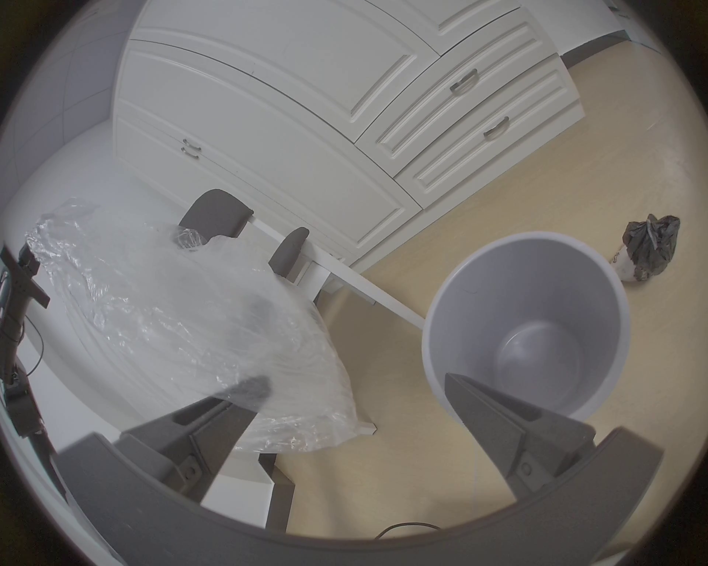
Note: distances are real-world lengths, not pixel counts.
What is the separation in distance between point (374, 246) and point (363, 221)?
0.486 feet

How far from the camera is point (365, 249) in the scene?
0.923m

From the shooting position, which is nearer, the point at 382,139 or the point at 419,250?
the point at 382,139

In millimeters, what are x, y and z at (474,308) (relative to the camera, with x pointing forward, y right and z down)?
(272, 189, 40)

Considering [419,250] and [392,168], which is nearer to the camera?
[392,168]

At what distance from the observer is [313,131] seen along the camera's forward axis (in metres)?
0.538

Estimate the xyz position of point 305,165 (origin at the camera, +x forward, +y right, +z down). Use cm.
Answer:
(63.7, -18.3, -44.1)

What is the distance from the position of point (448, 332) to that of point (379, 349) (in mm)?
420

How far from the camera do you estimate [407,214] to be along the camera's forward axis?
2.450ft

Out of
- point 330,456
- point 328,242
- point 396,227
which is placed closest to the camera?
point 330,456

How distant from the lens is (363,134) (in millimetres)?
529

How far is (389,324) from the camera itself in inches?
26.27

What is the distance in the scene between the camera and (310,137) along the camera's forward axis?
555 mm

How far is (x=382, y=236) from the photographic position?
2.779 feet

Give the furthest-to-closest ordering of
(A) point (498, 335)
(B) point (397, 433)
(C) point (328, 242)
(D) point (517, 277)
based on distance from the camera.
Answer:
(C) point (328, 242)
(B) point (397, 433)
(A) point (498, 335)
(D) point (517, 277)

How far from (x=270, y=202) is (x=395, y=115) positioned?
61.0 cm

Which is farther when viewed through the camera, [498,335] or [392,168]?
[392,168]

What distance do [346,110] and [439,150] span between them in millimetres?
331

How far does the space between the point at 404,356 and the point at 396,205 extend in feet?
1.828

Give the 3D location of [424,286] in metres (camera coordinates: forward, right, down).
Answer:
(0.627, 0.239, 0.011)

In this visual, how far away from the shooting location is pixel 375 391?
55.1cm

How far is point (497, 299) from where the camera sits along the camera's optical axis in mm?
266

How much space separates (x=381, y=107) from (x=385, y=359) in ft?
2.623
